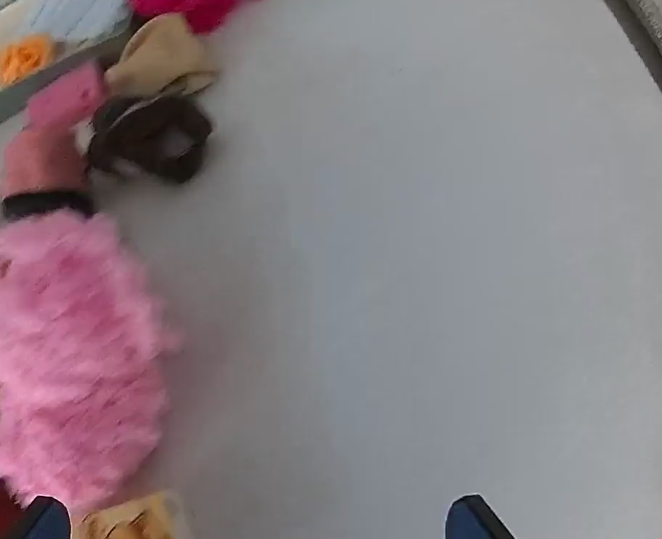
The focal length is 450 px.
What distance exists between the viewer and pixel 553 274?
0.692ft

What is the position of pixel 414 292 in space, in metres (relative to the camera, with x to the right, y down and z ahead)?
(0.039, 0.010, 0.209)

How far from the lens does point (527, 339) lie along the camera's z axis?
19.9 cm

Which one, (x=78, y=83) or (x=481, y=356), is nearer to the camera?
(x=481, y=356)

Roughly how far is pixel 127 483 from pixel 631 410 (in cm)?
25.3

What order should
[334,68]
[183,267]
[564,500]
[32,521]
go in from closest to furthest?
[32,521] < [564,500] < [183,267] < [334,68]

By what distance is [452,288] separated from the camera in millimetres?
210

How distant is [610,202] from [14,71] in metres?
0.444

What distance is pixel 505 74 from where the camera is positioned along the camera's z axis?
0.261 m

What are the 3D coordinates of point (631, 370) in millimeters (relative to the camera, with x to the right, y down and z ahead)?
(157, 40, 189)

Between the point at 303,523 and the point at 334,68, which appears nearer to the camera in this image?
the point at 303,523

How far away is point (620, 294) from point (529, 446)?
0.098 meters

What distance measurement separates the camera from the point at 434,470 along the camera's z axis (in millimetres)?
177

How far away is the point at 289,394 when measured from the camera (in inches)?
7.55

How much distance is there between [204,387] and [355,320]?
0.076 m

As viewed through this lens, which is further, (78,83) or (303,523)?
(78,83)

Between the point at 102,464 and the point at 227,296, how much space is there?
0.321ft

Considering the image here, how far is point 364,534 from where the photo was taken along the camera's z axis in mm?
166

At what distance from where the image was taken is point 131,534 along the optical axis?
16.0 cm

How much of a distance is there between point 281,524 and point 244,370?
71 mm

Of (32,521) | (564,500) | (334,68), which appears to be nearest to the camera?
(32,521)

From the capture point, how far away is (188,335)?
0.204 meters

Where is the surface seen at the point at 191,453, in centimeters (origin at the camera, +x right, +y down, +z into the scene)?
(-6.2, 8.1, 18.1)
